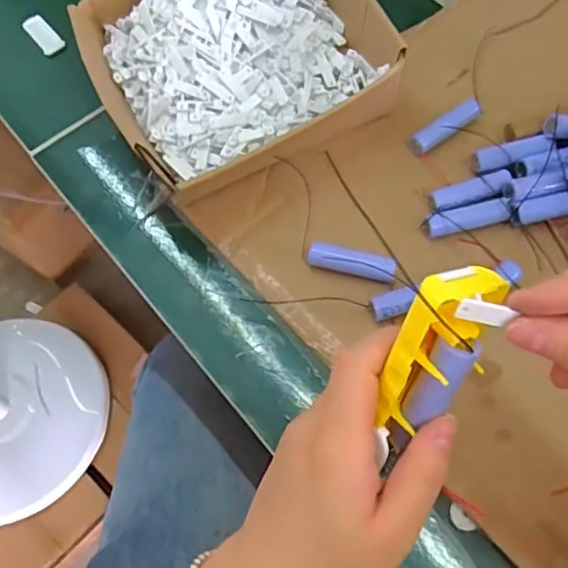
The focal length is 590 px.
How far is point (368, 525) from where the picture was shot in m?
0.248

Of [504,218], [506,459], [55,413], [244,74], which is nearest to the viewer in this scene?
[506,459]

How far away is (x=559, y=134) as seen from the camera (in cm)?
45.2

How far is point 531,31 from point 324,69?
201mm

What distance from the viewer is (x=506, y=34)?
539 mm

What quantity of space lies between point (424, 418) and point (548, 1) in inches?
18.78

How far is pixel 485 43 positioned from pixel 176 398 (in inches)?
17.59

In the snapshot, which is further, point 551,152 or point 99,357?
point 99,357

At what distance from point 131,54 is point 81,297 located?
2.402ft

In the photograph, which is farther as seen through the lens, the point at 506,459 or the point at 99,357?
the point at 99,357

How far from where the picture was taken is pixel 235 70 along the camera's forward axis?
1.630 ft

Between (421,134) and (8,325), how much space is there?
3.108 feet

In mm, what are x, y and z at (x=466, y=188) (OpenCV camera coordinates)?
(143, -76, 462)

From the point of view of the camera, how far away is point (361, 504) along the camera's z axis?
249mm

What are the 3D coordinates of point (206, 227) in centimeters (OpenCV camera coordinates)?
(-6.3, -4.6, 47.4)

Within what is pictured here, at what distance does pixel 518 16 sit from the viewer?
1.788ft

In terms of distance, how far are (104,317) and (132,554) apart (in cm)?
70.3

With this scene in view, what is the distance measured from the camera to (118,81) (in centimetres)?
50.1

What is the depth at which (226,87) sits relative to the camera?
1.601 ft

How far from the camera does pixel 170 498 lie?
50.7 centimetres

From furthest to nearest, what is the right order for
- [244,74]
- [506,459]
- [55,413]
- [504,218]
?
1. [55,413]
2. [244,74]
3. [504,218]
4. [506,459]

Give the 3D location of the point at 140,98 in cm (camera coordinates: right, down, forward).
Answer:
(-12.3, -16.0, 49.9)
